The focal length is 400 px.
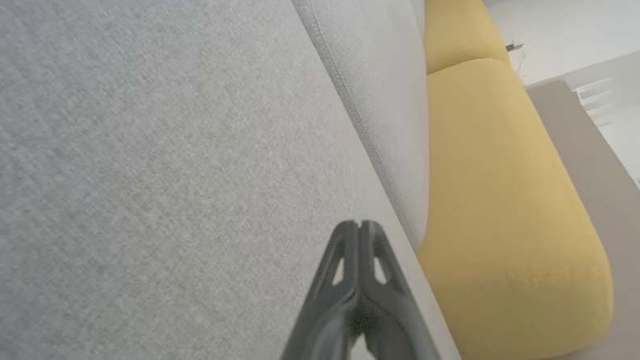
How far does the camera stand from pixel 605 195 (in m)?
1.103

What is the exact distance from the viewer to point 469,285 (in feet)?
2.486

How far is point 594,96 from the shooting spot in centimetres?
174.7

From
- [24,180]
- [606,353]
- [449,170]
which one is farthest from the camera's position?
[449,170]

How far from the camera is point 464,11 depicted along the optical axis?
6.674ft

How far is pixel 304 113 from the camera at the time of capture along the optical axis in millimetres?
324

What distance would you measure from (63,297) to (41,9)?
0.346ft

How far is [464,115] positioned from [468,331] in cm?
70.0

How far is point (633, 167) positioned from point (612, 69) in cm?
50.7

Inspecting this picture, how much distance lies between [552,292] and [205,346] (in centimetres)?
73.4

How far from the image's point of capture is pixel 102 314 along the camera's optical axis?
0.146 m

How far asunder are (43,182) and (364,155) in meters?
0.351

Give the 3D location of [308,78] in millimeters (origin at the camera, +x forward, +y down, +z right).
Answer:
(359, -90, -10)

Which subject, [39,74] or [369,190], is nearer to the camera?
[39,74]

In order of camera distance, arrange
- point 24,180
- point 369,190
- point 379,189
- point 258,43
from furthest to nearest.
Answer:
point 379,189 > point 369,190 > point 258,43 > point 24,180

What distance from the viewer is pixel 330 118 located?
38.4cm

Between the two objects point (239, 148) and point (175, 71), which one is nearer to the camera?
point (175, 71)

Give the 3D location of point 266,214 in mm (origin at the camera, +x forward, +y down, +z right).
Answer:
(239, 20, -31)

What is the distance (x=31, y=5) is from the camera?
5.98 inches

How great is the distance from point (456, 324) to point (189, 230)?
75.0cm

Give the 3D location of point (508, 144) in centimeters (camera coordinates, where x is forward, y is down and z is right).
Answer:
(102.5, -9.7, 50.6)

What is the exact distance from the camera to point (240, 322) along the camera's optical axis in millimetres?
199

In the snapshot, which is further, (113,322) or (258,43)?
(258,43)
